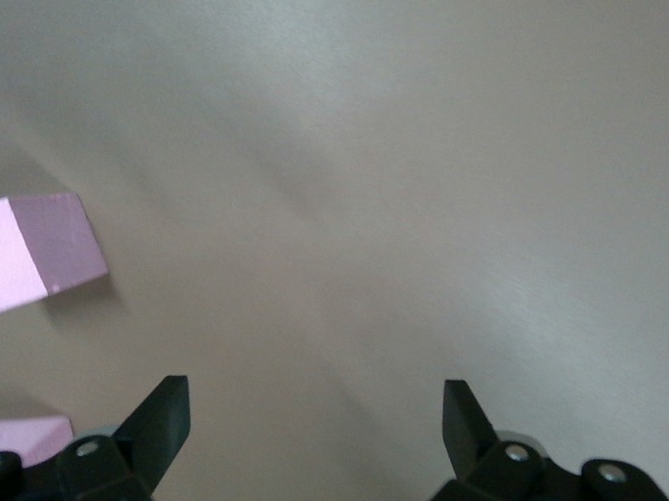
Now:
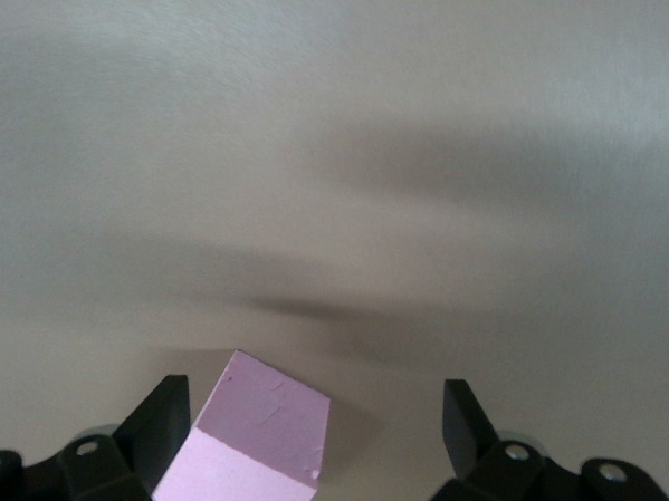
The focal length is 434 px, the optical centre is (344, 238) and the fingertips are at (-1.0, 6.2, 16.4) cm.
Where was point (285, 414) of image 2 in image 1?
[71, 249]
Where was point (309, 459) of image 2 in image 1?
[61, 278]
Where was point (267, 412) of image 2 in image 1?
[61, 237]
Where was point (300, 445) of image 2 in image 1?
[64, 270]
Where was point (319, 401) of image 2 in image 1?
[100, 264]
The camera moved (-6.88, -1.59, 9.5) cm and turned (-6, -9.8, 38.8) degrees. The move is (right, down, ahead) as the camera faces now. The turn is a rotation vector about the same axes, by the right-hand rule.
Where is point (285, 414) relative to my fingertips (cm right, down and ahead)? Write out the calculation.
Same point in image 1: (71, 249)
Lens distortion: small
Without the rotation = (71, 249) rotated by (6, 9.8, -38.8) degrees = (209, 338)
Disparity in x = 209 − 285 = -76 px
Pixels from centre = 209 − 344 = -135 px
Depth = (focal length × move right − pixels from centre × move ahead) ÷ disparity = (434 × (-6.88) − (-135) × 9.5) ÷ (-76) = (-2985.92 − (-1282.5)) ÷ (-76) = -1703.42 ÷ (-76) = 22.4 cm
Right of the camera = (x − centre x) × depth ÷ focal length = (285 − 344) × 22.4 ÷ 434 = -3.0 cm
Down from the camera = (y − centre y) × depth ÷ focal length = (414 − 238) × 22.4 ÷ 434 = 9.1 cm
Offset = (right, down, depth) − fingertips = (-3.0, 9.1, 22.4) − (-1.0, 6.2, 16.4) = (-2.0, 2.9, 6.0) cm
Would the fingertips close on that exact spot? no
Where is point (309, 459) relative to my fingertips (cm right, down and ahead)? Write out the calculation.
Same point in image 1: (61, 278)
Lens distortion: small
Without the rotation = (61, 278) rotated by (6, 9.8, -38.8) degrees = (219, 363)
Disparity in y = 363 − 459 = -96 px
Pixels from centre = 363 − 238 = 125 px
Depth = (focal length × move down − pixels from centre × move ahead) ÷ disparity = (434 × (-1.59) − 125 × 9.5) ÷ (-96) = (-690.06 − 1187.5) ÷ (-96) = -1877.56 ÷ (-96) = 19.6 cm
Right of the camera = (x − centre x) × depth ÷ focal length = (309 − 344) × 19.6 ÷ 434 = -1.6 cm
Down from the camera = (y − centre y) × depth ÷ focal length = (459 − 238) × 19.6 ÷ 434 = 10.0 cm
Offset = (right, down, depth) − fingertips = (-1.6, 10.0, 19.6) − (-1.0, 6.2, 16.4) = (-0.6, 3.8, 3.2) cm
Would the fingertips close on that exact spot? no
